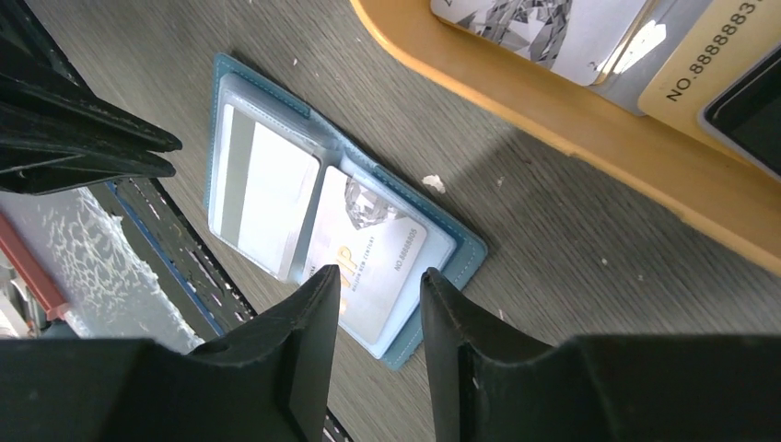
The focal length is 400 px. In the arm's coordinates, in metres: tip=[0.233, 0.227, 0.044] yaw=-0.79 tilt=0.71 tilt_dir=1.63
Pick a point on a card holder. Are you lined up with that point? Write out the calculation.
Card holder: pixel (297, 123)
Where the gripper would land if lowered vertically: (409, 249)
Offset right in the picture ≈ -0.057 m
Offset up in the picture ≈ 0.046 m
Picture right, in the arm's axes = (cos(yaw), sin(yaw)) = (cos(-0.79), sin(-0.79)) = (0.704, -0.710)
Picture up, in the arm's axes = (-sin(yaw), cos(yaw)) = (0.710, 0.704)
Move = offset right * picture right + offset up * picture up = -0.057 * (0.704, -0.710) + 0.046 * (0.710, 0.704) = (-0.007, 0.073) m
Goal = tip + move = (0.233, 0.227) + (-0.007, 0.073) = (0.226, 0.300) m
Distance to move = sqrt((-0.007)^2 + 0.073^2) = 0.073 m
Lined up (within 0.02 m)? 0.073 >= 0.02, so no
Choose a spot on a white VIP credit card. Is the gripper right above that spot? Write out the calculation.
White VIP credit card: pixel (367, 237)
Where the gripper would land if lowered vertically: (409, 249)
Offset right in the picture ≈ -0.022 m
Offset up in the picture ≈ -0.001 m
Picture right, in the arm's axes = (cos(yaw), sin(yaw)) = (cos(-0.79), sin(-0.79)) = (0.704, -0.710)
Picture up, in the arm's axes = (-sin(yaw), cos(yaw)) = (0.710, 0.704)
Move = offset right * picture right + offset up * picture up = -0.022 * (0.704, -0.710) + (-0.001) * (0.710, 0.704) = (-0.016, 0.015) m
Goal = tip + move = (0.233, 0.227) + (-0.016, 0.015) = (0.217, 0.242) m
Distance to move = sqrt((-0.016)^2 + 0.015^2) = 0.022 m
Lined up (within 0.02 m)? 0.022 >= 0.02, so no
